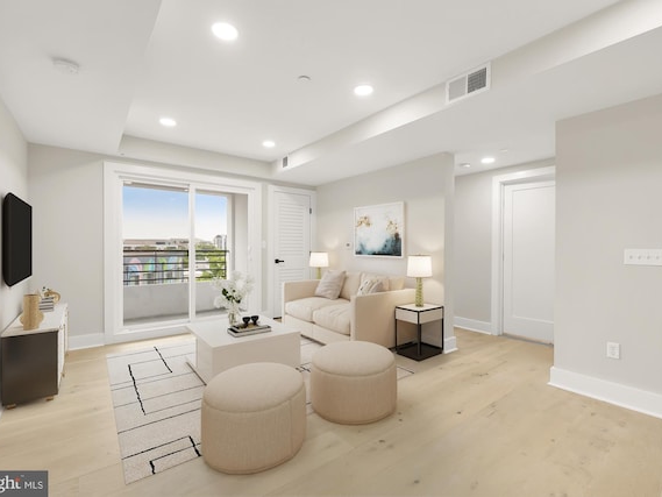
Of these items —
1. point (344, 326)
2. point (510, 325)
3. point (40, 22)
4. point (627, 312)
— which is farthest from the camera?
point (510, 325)

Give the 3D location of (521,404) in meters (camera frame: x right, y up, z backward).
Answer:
(1.48, -1.21, -2.54)

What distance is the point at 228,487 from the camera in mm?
1697

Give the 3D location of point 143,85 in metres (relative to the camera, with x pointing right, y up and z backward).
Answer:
(-1.56, 1.36, -2.83)

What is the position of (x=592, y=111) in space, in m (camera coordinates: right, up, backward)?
(2.12, 1.11, -2.63)

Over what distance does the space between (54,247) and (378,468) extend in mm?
4170

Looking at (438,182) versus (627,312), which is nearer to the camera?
(627,312)

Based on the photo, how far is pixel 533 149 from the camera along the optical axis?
367 cm

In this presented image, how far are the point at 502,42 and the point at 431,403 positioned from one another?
2582 mm

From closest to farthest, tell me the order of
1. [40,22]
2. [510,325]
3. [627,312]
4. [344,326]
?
[40,22] → [627,312] → [344,326] → [510,325]

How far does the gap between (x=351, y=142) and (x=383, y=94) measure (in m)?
0.78

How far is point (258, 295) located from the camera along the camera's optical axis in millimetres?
5381

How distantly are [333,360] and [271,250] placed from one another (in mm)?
3309

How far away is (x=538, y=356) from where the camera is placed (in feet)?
11.9

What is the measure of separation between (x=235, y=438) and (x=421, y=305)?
8.40 ft

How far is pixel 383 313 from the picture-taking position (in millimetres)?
3735

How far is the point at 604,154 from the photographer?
2.60 meters

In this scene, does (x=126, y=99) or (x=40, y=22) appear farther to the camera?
(x=126, y=99)

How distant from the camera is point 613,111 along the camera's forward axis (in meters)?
2.54

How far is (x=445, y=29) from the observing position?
202 centimetres

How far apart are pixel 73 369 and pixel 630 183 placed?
5172 millimetres

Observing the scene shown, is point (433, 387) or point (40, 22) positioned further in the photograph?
point (433, 387)

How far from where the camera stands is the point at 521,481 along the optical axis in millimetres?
1706
